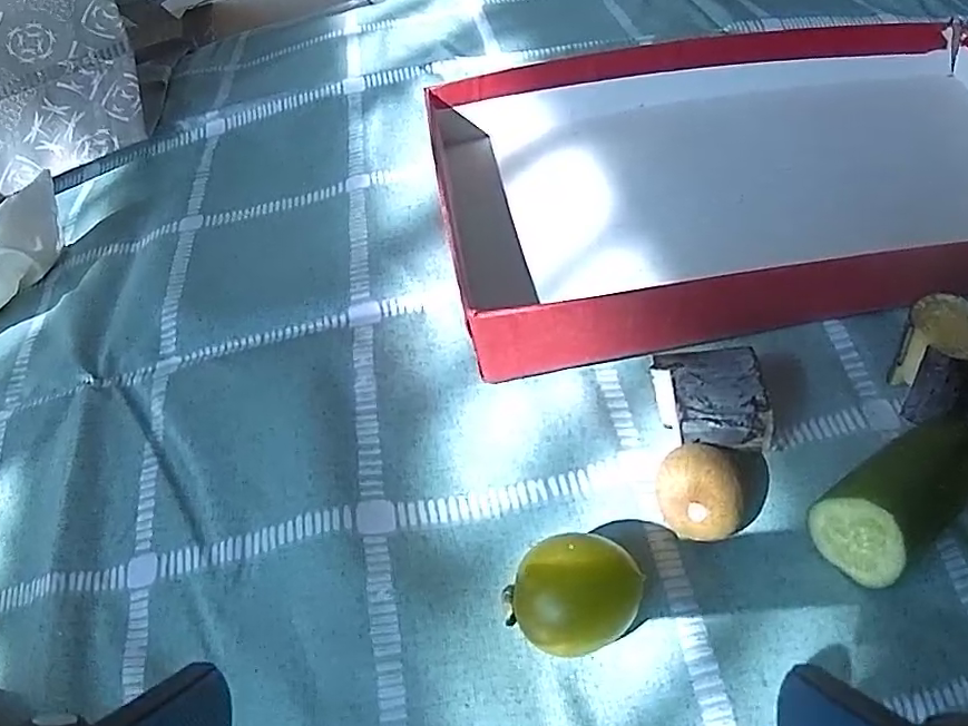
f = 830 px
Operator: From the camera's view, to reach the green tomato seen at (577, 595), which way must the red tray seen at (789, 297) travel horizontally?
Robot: Left.
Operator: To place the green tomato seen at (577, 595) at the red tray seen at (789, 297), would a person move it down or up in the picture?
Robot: Up.
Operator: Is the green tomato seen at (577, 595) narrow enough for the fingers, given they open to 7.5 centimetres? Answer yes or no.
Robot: Yes.
